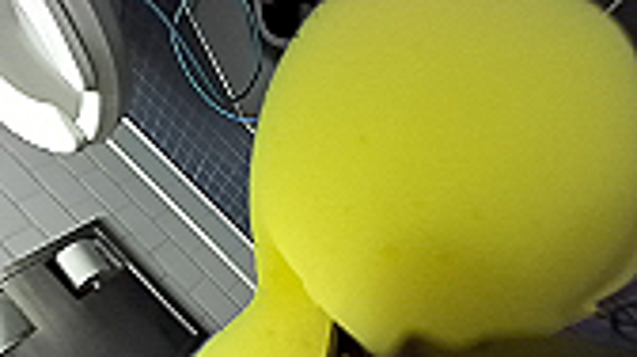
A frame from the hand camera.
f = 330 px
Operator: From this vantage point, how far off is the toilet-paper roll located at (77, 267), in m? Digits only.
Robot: 0.798
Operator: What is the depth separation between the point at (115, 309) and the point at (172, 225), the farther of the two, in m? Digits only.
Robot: 0.167
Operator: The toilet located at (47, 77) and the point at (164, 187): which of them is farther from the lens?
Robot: point at (164, 187)
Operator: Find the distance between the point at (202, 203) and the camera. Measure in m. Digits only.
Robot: 1.052
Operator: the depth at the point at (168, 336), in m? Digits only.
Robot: 0.819
